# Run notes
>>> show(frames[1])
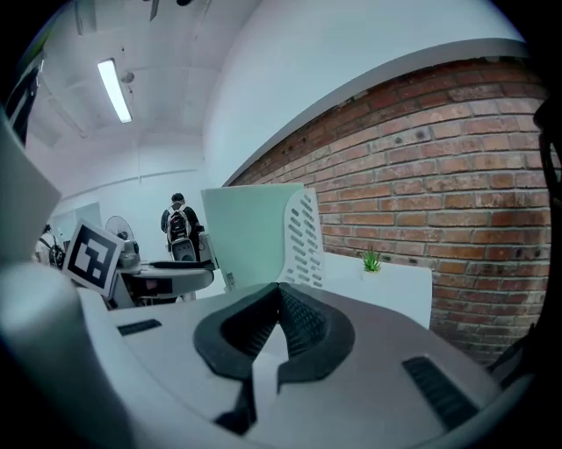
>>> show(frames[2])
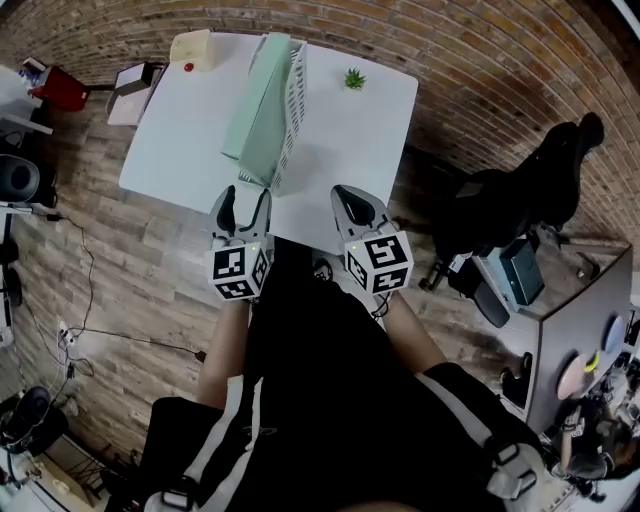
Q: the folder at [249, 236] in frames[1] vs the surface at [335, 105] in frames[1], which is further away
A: The surface at [335, 105] in frames[1], it's more distant.
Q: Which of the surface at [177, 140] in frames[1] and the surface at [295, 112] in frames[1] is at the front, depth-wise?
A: The surface at [295, 112] in frames[1], I think.
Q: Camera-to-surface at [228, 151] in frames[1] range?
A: Estimated at 125.1 centimetres.
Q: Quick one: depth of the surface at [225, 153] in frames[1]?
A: Somewhere near 135.8 centimetres.
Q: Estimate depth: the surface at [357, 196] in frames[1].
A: It's about 52.6 centimetres away.
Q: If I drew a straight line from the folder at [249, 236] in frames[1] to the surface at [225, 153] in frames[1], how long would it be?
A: Estimated: 149.4 centimetres.
